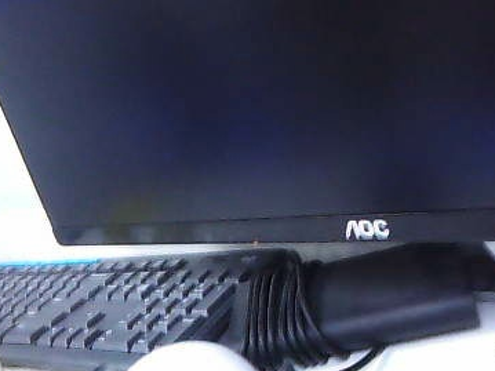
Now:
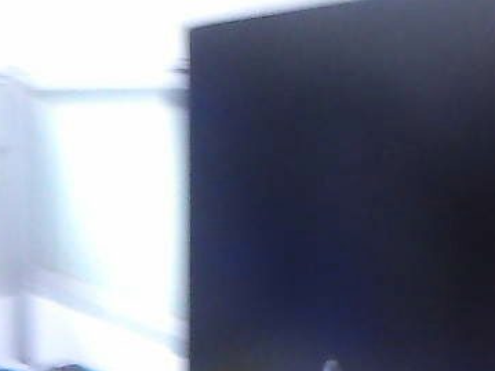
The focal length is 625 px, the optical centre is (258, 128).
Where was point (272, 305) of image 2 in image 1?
[89, 81]
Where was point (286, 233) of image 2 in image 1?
out of view
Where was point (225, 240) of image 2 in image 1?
[22, 37]
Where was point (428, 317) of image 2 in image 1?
[220, 4]
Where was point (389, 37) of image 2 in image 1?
out of view
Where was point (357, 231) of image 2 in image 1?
out of view
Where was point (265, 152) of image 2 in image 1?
out of view
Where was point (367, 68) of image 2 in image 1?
out of view
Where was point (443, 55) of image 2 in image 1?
out of view
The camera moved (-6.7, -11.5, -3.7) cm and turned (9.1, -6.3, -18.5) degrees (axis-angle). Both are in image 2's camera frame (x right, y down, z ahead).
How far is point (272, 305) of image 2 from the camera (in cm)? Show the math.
Match in image 1: (89, 81)
Lens distortion: small
With the camera's turn undone = (89, 81) rotated by (-9.1, 6.3, 18.5) degrees = (168, 140)
Shift in y = 140 - 305 = -165 px
Pixels from centre = 140 - 128 = 12 px
Depth = (focal length · move down - pixels from centre · move ahead) / shift = (625 · (-11.5) - 12 · (-3.7)) / (-165) = (-7187.5 - (-44.4)) / (-165) = -7143.1 / (-165) = 43.3 cm
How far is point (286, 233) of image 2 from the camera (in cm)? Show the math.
Match in image 1: out of view, so can't triangulate
Depth by eye ≈ 42.3 cm
